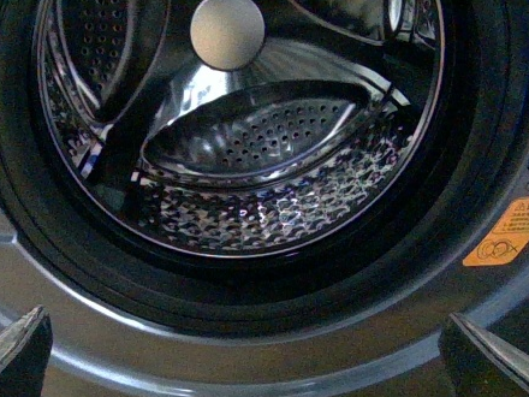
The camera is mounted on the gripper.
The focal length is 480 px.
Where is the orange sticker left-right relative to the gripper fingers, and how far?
23.1 cm to the right
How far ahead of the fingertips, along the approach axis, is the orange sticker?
22.9 cm
